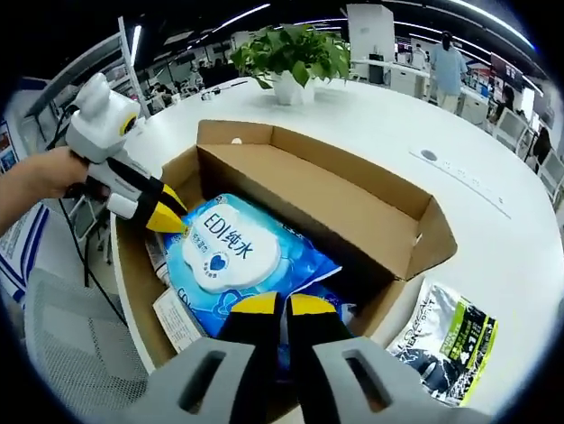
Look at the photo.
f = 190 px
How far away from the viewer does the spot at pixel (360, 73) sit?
About 3287mm from the camera.
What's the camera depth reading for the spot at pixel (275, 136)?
That's 337mm.
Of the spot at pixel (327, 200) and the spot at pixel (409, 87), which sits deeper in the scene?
The spot at pixel (409, 87) is further.
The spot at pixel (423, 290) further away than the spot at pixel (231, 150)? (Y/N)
N
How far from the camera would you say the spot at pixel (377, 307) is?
Roughly 92mm.
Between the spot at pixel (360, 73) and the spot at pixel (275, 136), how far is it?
The distance is about 4658mm.
